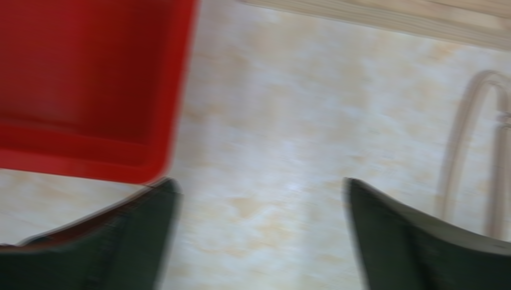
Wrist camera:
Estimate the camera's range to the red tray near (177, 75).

roughly 0.211 m

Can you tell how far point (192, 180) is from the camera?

roughly 0.298 m

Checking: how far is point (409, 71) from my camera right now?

roughly 0.351 m

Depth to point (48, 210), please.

roughly 0.267 m

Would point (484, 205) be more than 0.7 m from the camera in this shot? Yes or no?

no

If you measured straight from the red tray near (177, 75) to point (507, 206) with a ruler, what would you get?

roughly 0.506 m

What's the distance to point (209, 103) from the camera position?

roughly 0.294 m

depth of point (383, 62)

roughly 0.340 m

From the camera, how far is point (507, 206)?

roughly 0.423 m

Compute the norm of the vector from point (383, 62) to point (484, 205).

roughly 0.269 m

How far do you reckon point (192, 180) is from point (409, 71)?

roughly 0.288 m

